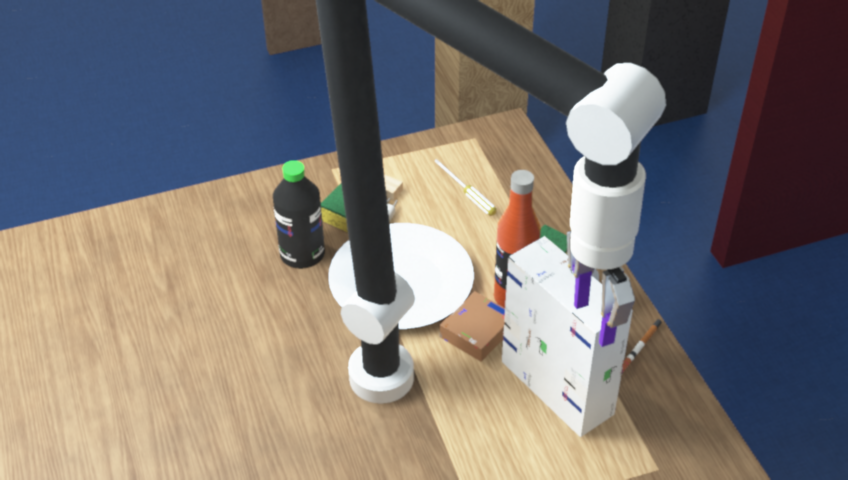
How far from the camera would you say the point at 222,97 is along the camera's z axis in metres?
3.564

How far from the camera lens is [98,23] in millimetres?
3833

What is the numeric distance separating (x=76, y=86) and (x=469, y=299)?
88.28 inches

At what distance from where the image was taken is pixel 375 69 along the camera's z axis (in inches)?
143.99

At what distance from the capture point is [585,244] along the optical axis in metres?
1.221

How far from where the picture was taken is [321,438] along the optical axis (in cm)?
159.1

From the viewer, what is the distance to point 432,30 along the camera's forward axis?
1167 mm

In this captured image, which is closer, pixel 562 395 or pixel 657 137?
pixel 562 395

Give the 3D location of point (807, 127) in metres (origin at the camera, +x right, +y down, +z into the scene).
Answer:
(0.884, -0.259, 2.797)

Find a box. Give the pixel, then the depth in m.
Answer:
(475,326), 1.690 m

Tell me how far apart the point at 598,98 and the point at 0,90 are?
288.3cm

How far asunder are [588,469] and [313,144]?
2.010m

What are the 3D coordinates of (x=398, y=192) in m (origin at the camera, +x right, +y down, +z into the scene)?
(-0.040, -0.075, 1.917)

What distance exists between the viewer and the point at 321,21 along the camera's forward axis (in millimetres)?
1248

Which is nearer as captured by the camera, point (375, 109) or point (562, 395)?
point (375, 109)

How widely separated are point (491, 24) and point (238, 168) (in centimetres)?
227.3

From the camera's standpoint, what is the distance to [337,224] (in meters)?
1.862

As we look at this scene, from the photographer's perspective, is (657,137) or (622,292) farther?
(657,137)
